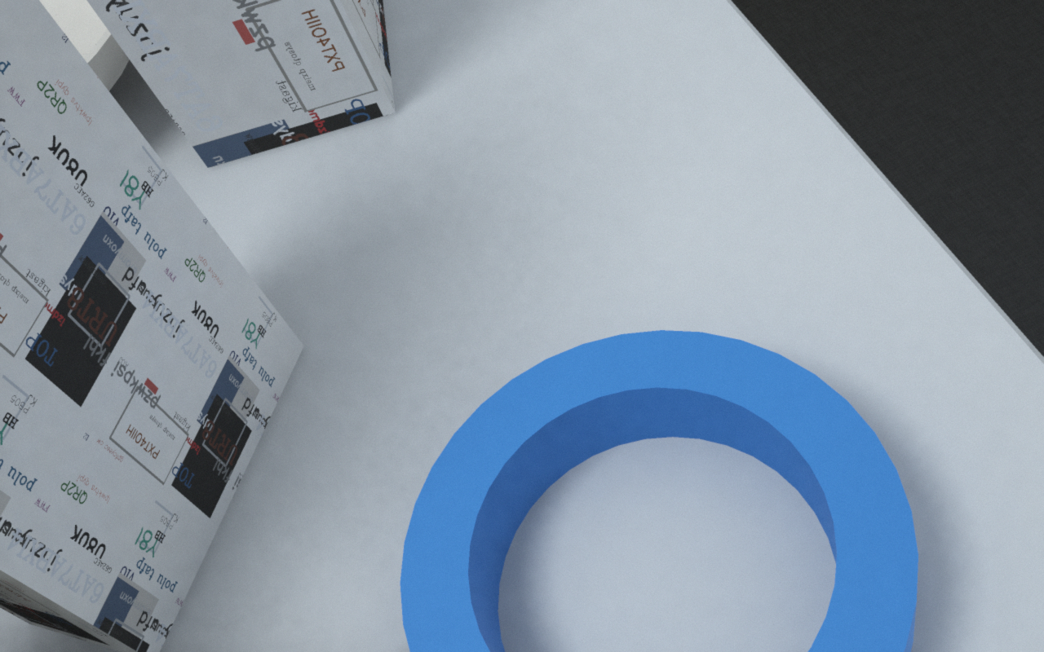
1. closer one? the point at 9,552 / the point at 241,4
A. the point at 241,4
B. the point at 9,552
B.
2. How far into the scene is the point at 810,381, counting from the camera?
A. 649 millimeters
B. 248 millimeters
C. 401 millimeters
B.
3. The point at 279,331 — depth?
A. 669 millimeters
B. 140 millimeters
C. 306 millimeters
C.
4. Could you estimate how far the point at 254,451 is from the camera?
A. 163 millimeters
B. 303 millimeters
B.
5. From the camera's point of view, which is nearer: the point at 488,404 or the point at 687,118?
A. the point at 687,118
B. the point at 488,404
B.
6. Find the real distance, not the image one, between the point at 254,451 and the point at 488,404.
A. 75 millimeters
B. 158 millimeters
A.
